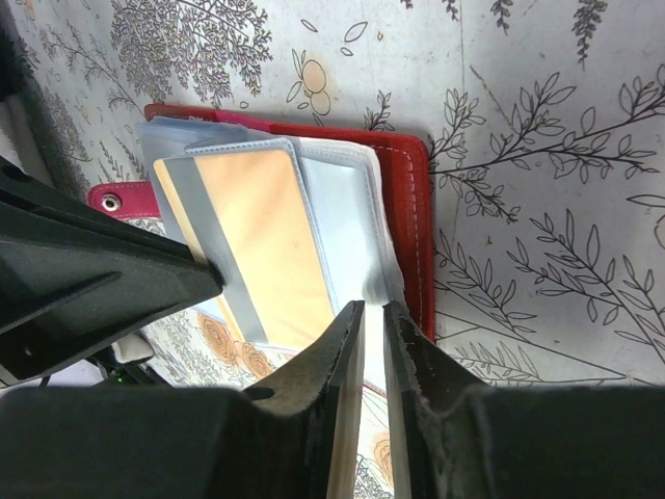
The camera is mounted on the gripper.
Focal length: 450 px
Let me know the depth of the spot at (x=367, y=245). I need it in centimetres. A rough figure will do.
14

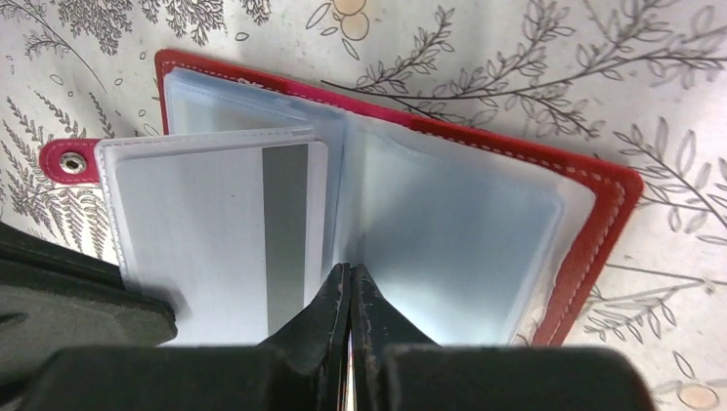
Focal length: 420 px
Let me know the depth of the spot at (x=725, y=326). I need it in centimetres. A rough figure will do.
11

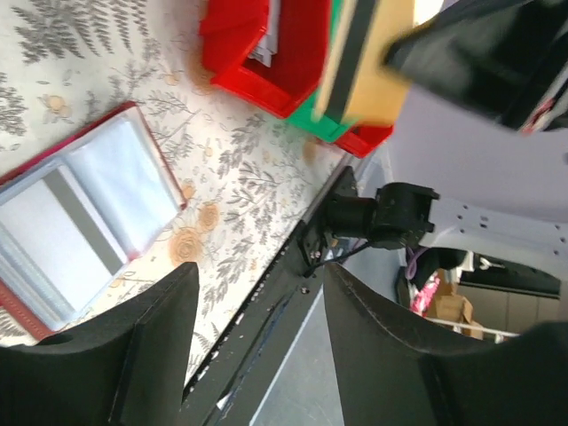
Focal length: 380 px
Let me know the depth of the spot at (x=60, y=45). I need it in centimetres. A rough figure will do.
25

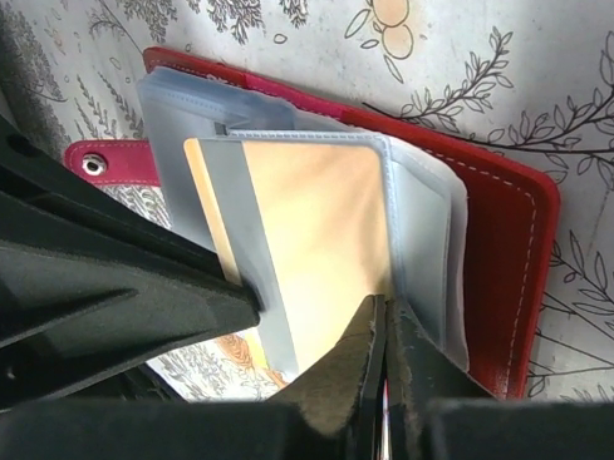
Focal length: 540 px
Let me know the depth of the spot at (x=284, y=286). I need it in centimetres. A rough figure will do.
16

